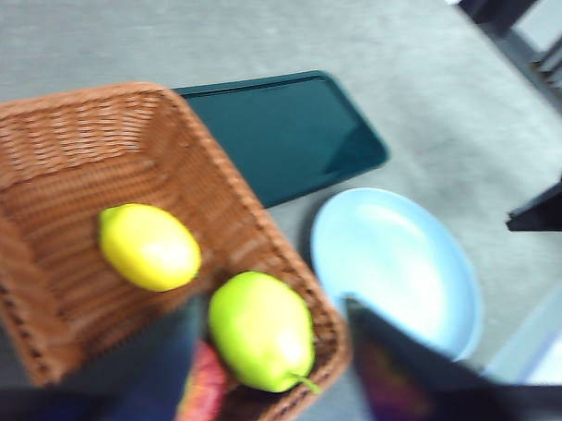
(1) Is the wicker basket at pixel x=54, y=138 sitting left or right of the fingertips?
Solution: Left
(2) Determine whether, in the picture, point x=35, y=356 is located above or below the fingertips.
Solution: Below
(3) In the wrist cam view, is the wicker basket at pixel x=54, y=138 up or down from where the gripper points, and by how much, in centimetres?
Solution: 1.5 cm up
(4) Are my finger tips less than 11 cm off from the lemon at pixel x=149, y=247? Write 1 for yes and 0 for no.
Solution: 0
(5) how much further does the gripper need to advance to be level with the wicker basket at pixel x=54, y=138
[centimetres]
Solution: About 23.1 cm
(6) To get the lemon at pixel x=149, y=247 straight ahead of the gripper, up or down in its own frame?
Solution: Down
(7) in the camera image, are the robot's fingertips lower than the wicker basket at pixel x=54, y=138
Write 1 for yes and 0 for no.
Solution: 1
